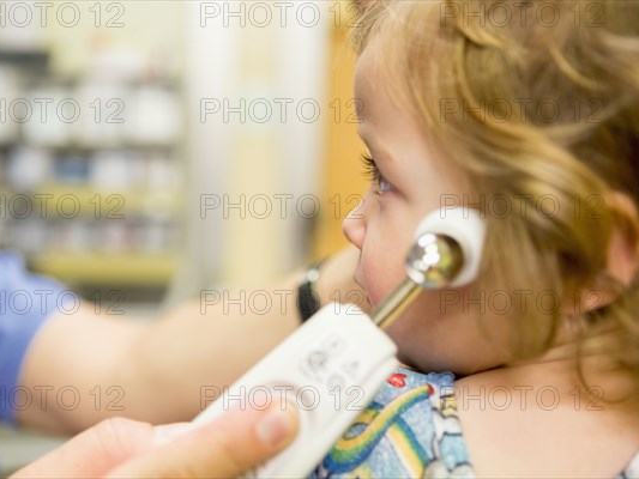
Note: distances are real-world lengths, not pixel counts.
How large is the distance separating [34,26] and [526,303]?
1.91m

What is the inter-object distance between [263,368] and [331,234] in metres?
1.85

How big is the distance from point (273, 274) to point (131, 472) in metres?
1.91

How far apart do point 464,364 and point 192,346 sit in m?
0.40

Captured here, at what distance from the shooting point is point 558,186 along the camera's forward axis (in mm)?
426

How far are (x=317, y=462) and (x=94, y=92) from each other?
1.81 meters

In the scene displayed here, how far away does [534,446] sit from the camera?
462 millimetres

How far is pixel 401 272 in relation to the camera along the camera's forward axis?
0.47 meters

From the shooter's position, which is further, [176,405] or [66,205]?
[66,205]

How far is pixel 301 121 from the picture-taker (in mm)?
2201

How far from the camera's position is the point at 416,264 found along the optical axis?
42cm

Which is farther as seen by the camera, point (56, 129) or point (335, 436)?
point (56, 129)

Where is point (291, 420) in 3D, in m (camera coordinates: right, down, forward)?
(-0.01, 0.08, 0.40)

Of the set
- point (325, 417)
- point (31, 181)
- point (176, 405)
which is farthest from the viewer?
point (31, 181)

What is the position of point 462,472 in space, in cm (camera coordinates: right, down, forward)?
(7, 12, 44)

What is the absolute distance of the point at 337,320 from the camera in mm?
411

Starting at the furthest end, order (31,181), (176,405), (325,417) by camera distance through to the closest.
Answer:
1. (31,181)
2. (176,405)
3. (325,417)

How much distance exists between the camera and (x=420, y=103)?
1.53ft

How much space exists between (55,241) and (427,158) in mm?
1782

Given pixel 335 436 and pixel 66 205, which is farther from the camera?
pixel 66 205

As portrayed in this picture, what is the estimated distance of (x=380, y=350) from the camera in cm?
41

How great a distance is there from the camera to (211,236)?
7.23 feet

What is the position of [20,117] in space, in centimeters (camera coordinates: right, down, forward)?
(-70, -29, 205)
